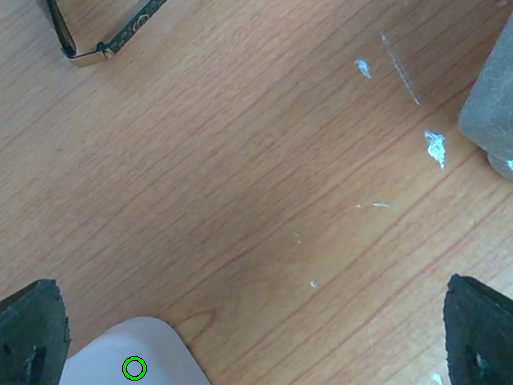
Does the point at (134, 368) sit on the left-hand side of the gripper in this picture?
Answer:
Yes.
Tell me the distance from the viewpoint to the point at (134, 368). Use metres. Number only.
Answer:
0.128
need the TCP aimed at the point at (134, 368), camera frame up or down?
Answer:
down
